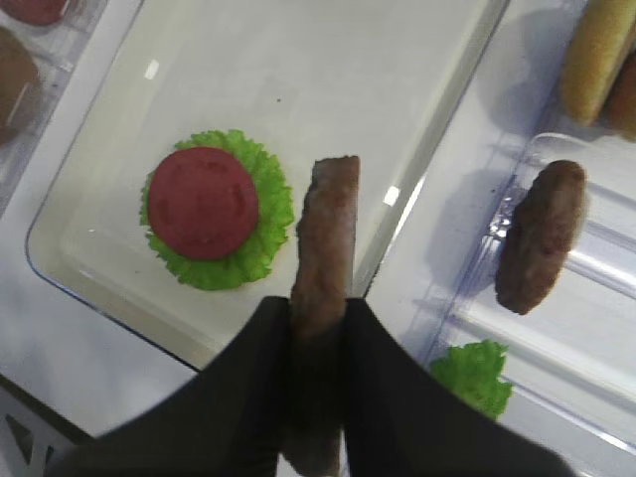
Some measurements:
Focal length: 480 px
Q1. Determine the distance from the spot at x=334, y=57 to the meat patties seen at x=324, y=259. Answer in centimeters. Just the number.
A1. 28.7

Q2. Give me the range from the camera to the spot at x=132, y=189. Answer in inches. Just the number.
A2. 15.3

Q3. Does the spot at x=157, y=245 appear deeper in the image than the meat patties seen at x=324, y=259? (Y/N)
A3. Y.

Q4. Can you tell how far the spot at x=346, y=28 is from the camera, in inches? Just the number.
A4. 14.4

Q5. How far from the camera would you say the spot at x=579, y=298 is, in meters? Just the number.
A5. 0.321

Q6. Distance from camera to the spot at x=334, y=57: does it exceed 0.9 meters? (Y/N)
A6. N.

